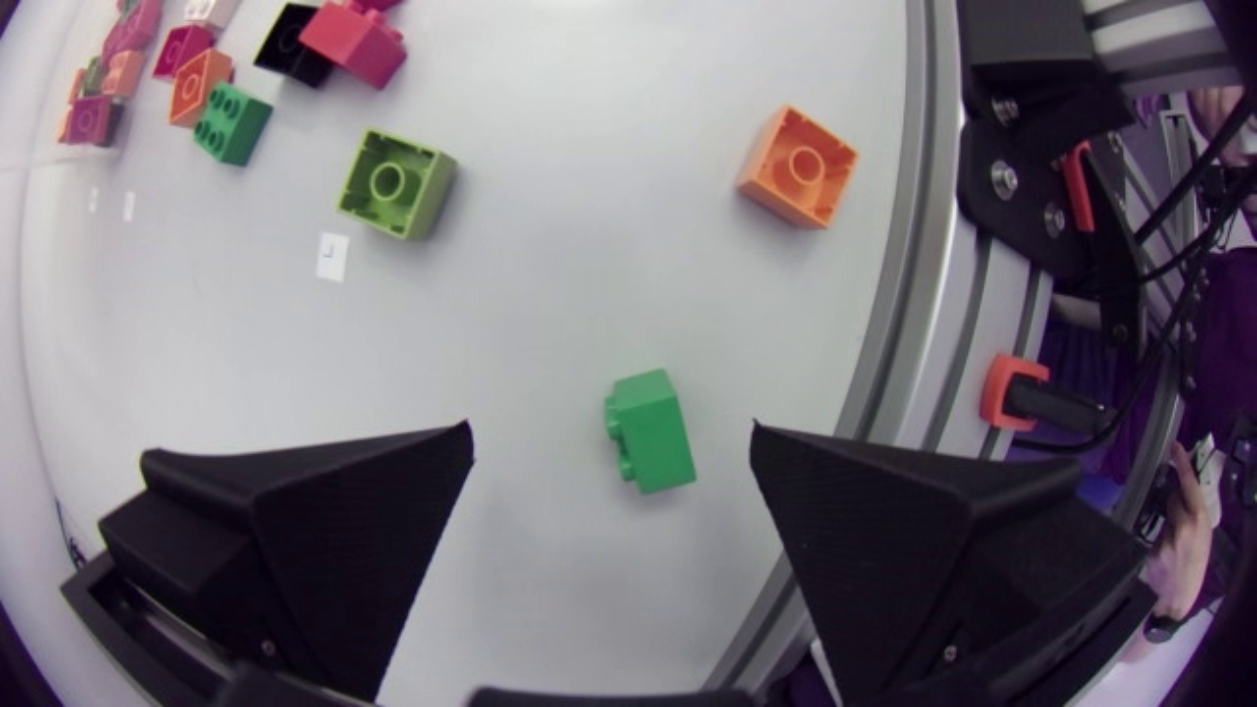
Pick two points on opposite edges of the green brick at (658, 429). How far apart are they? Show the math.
Real size ≈ 2.1 cm
Opposite edges: (616, 440), (683, 424)
Size in pixels = sqrt((683 - 616)^2 + (440 - 424)^2) = 69 px
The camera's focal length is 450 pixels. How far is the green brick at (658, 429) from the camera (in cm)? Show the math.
Distance = focal length * real size / size in pixels = 450 * 2.1 / 69 = 13.7 cm
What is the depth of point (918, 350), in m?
0.12
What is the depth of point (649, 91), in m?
0.15
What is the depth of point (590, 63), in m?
0.14
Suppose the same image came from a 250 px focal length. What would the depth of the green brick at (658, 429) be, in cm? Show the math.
Distance = focal length * real size / size in pixels = 250 * 2.1 / 69 = 7.6 cm
